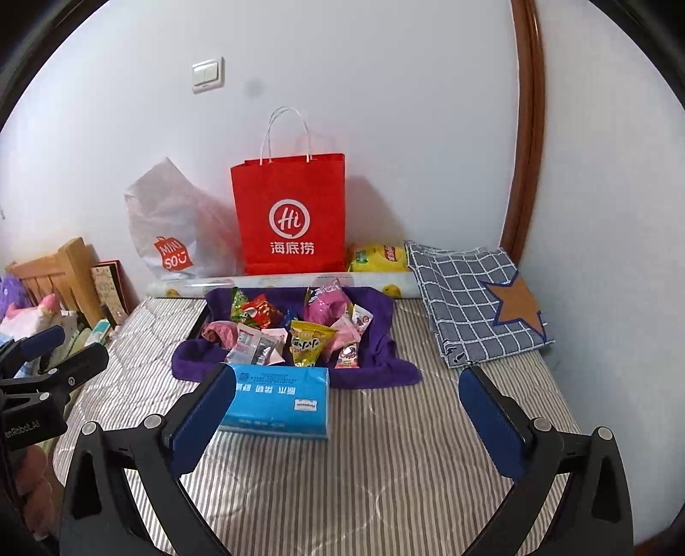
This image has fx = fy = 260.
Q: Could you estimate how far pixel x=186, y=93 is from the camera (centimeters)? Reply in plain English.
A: From the viewpoint of this photo, pixel x=186, y=93 is 42.0 cm away.
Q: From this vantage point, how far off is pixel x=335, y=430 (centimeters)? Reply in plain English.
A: Relative to the camera, pixel x=335, y=430 sits at a depth of 31.0 cm.
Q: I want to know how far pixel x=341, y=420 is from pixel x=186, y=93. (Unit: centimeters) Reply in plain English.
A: The direct distance between pixel x=341, y=420 and pixel x=186, y=93 works out to 77.5 cm.
